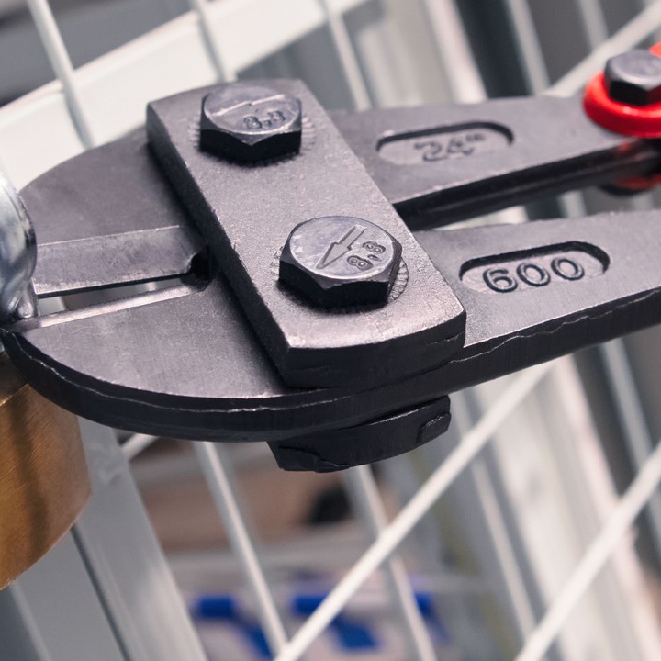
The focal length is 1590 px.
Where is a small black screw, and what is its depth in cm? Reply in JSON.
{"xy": [340, 262], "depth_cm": 28.8}
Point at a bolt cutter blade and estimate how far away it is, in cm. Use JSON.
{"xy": [484, 273], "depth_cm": 31.6}
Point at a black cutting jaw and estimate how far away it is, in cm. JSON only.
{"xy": [341, 267], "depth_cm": 28.7}
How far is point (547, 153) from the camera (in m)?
0.37
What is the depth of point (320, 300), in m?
0.28
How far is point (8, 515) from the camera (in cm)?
28.5
